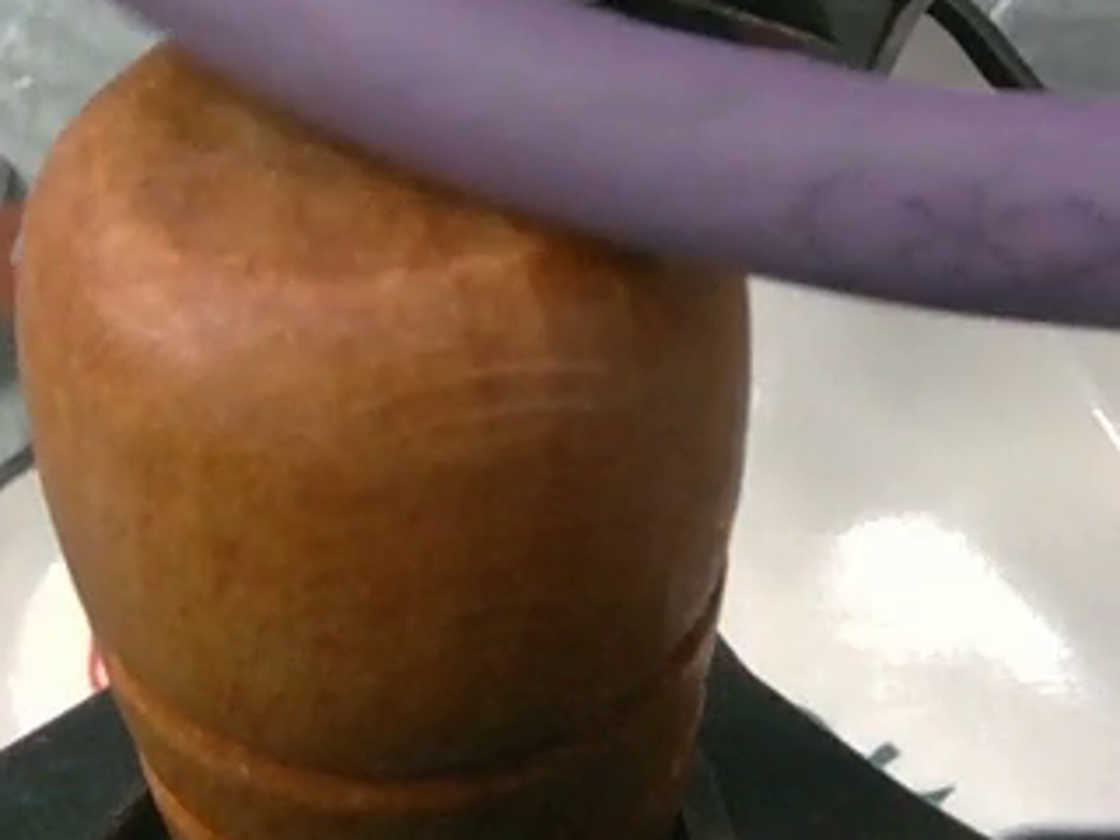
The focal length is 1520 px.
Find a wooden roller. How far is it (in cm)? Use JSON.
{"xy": [393, 404], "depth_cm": 5.7}
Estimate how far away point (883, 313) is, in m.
0.28
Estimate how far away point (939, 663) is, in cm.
26.3
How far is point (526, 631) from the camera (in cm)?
6.3
